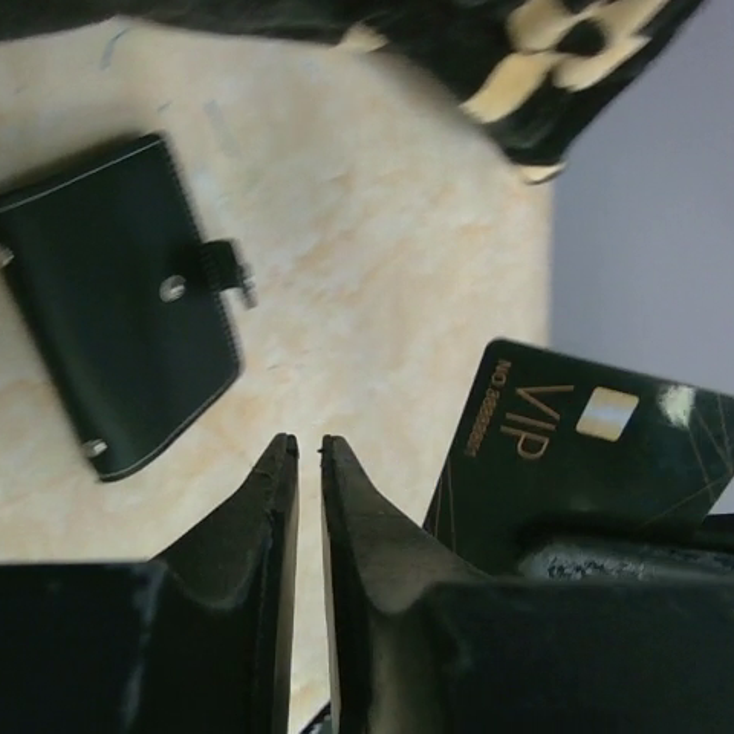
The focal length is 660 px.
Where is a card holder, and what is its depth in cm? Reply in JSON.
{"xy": [115, 274], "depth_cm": 22.7}
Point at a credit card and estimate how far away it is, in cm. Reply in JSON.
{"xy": [597, 447], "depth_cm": 13.3}
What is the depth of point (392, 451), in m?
0.42
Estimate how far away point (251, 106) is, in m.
0.28
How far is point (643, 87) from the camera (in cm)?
55.5
